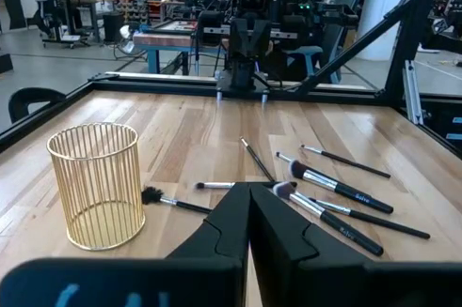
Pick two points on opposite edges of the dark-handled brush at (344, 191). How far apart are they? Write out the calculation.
Real size ≈ 13.4 cm
Edges: (289, 165), (389, 213)
Size in the image = √((389 - 289)² + (213 - 165)²) = 111 px
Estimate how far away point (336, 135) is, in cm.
55.9
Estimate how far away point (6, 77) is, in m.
3.33
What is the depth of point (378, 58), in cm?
364.3
